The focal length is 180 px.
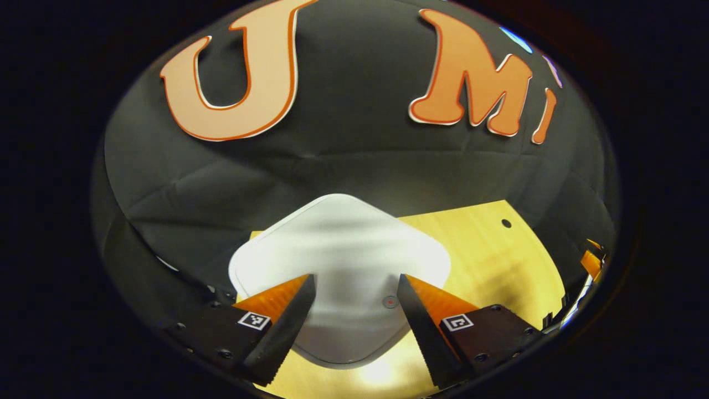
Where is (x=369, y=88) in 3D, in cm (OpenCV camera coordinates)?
(2.3, -19.0, 21.0)

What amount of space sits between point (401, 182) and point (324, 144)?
21.0 centimetres

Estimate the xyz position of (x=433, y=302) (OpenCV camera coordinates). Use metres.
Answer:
(0.052, 0.074, 0.091)

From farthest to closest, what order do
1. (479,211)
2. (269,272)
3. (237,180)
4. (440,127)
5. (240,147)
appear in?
(479,211) → (237,180) → (440,127) → (240,147) → (269,272)

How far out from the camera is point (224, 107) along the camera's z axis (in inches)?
6.92

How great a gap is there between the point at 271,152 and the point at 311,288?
256mm

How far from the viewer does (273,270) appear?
166 millimetres

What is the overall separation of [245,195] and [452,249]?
62.8cm

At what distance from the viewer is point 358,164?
1.097ft

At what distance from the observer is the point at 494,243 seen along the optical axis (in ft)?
1.639

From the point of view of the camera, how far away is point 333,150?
29.7 centimetres

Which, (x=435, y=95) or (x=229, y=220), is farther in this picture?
(x=229, y=220)

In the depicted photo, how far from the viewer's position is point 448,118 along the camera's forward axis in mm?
262

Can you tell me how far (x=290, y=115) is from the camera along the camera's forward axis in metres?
0.225

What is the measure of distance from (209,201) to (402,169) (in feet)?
1.508

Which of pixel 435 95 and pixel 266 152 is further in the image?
pixel 266 152

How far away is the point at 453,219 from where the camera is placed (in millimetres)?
607

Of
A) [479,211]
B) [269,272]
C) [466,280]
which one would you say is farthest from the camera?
[479,211]

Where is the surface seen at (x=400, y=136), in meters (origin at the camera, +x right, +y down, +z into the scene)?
(0.082, -0.136, 0.291)

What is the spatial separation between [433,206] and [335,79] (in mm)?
511

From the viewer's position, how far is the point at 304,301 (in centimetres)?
11.5

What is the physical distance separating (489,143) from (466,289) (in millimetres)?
460

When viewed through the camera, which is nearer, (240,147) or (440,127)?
(240,147)
